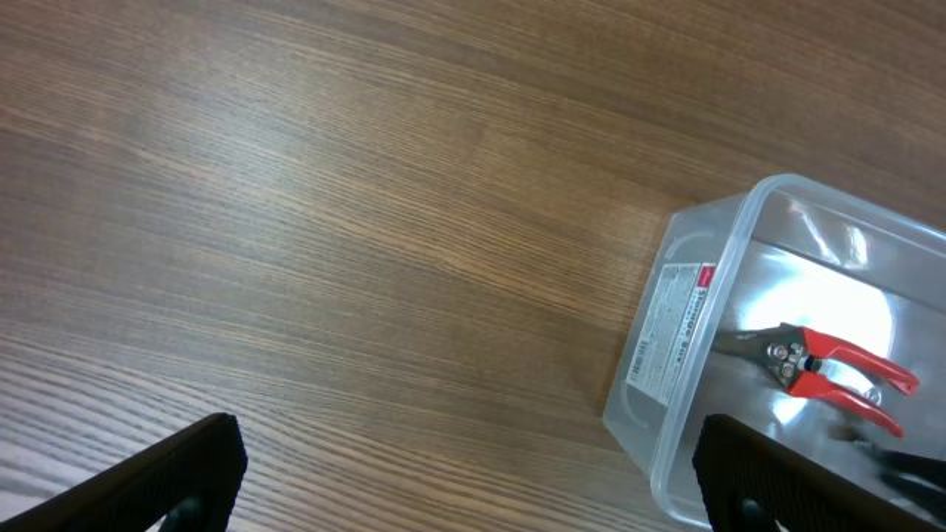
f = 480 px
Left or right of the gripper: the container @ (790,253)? Right, as far as I can tell.
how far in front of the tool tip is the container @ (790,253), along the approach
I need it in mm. Roughly 249 mm.
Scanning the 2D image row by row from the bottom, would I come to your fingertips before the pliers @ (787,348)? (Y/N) Y.
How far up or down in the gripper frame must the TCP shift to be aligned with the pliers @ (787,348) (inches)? Move the gripper 5.1 in down.
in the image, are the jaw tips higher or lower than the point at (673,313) The jaw tips are lower in the image.
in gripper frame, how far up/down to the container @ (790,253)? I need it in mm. Move the gripper 73 mm down.
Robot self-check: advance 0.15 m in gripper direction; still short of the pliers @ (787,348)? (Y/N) Y
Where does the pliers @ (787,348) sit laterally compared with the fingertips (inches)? From here, 8.8 in right.
